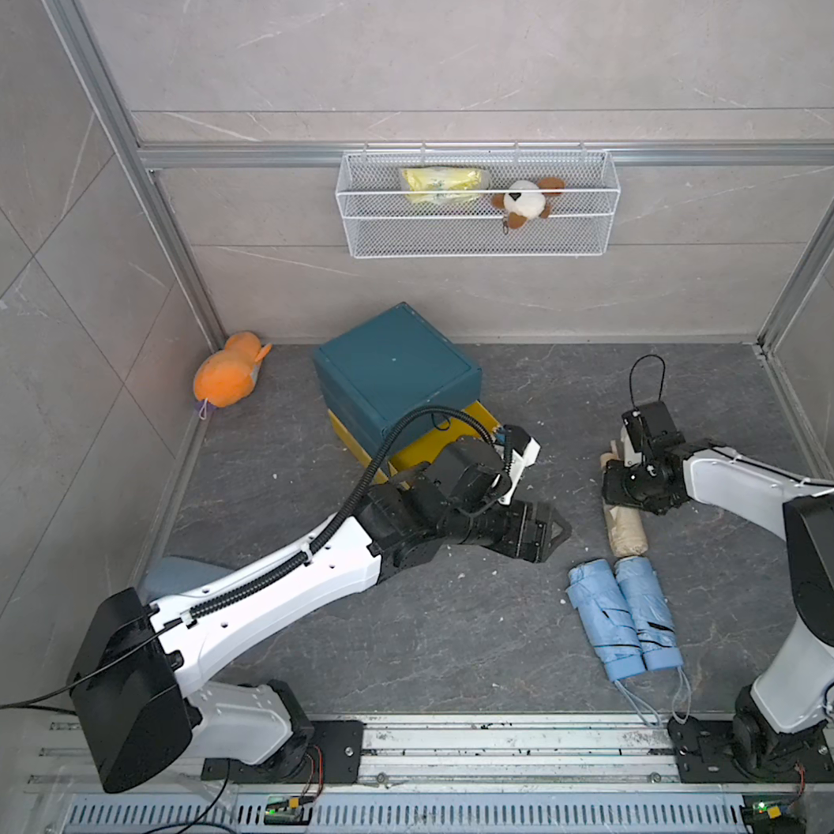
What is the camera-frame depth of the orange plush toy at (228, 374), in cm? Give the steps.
Edge pixels: (208, 354), (249, 395)
Physical size ≈ 11.4 cm
Size in the image = sqrt((249 - 208)^2 + (395 - 354)^2) = 58 px
Focal length ≈ 570 px
Distance from the camera = focal length * physical size / size in the image = 570 * 11.4 / 58 = 112.0 cm
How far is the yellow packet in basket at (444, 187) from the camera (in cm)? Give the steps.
Edge pixels: (401, 187), (486, 187)
Physical size ≈ 12.7 cm
Size in the image = 486 - 401 = 85 px
Distance from the camera = focal length * physical size / size in the image = 570 * 12.7 / 85 = 85.2 cm
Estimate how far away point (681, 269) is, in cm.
113.5
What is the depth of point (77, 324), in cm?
83.0
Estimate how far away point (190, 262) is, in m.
1.093
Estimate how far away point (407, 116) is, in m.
0.903
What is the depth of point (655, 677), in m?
0.808
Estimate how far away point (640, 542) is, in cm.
89.3
